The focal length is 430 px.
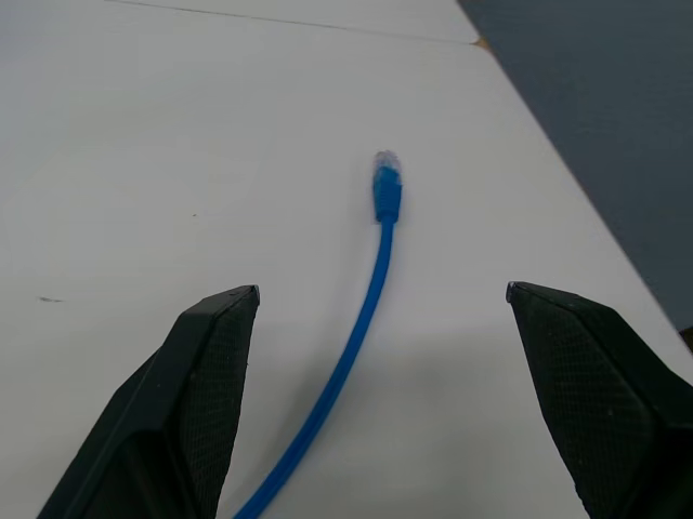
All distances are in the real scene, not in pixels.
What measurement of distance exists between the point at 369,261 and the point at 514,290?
0.290 ft

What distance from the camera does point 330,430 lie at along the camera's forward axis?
0.14 m

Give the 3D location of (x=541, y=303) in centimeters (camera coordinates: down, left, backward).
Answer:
(0.9, -4.1, -8.7)

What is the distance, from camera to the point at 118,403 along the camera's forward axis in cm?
6.1

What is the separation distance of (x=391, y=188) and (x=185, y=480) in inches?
6.12

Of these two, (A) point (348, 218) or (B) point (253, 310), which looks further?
(A) point (348, 218)

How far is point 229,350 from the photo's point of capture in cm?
8.0

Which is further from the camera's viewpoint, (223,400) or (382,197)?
(382,197)

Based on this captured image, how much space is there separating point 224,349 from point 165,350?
0.039 feet

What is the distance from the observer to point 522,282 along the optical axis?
0.330 ft

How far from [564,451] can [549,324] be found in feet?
0.08

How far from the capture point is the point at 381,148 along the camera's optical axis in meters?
0.23

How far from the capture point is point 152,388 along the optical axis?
62mm

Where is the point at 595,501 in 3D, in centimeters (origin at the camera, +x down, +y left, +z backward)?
(3.9, -4.1, -6.8)

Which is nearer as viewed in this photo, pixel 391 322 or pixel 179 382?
pixel 179 382

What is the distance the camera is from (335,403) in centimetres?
14.3

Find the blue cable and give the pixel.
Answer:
(357, 336)

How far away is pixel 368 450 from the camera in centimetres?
13.5
